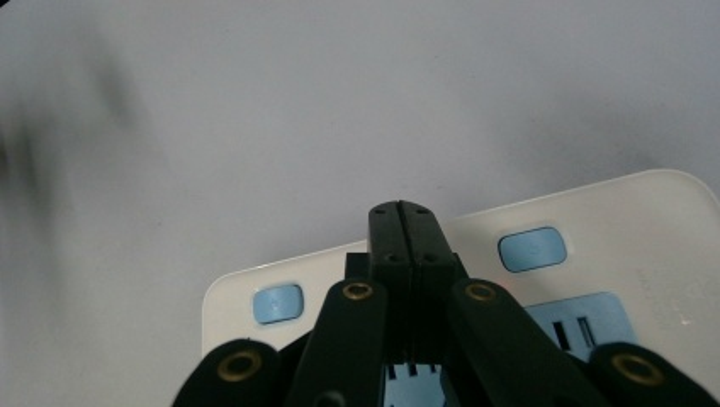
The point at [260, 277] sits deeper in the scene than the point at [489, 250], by 2 centimetres.
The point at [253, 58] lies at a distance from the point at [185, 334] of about 15 centimetres.
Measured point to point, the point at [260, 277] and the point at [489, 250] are 8 centimetres apart.
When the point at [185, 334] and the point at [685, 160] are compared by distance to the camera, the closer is the point at [685, 160].
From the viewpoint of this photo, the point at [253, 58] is 21 centimetres away.
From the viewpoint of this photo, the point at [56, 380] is 18 centimetres away.
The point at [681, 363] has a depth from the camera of 9 centimetres.
